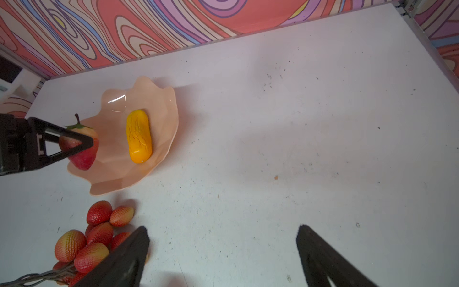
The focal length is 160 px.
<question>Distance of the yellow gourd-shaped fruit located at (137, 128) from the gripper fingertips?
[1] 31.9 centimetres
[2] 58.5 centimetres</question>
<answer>1</answer>
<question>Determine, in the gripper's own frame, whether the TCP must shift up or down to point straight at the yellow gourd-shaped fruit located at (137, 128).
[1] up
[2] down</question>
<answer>2</answer>
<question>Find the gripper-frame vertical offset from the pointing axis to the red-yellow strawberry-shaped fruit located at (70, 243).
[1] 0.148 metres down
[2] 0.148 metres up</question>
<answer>1</answer>
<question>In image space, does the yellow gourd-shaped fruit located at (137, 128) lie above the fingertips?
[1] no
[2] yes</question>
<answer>2</answer>
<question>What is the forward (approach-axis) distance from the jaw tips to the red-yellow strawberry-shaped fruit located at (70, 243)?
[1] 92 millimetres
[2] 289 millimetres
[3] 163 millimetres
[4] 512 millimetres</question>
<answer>1</answer>
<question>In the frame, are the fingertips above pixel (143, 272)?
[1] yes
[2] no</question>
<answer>1</answer>
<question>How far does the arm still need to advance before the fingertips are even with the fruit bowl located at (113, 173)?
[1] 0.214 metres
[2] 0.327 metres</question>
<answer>1</answer>
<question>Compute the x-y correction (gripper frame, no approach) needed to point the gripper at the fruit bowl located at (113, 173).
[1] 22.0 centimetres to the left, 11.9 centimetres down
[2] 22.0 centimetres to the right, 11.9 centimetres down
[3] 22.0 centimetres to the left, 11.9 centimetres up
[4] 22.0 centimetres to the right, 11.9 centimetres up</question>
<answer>1</answer>
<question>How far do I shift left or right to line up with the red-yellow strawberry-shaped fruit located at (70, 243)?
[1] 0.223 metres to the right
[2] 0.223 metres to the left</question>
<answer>2</answer>
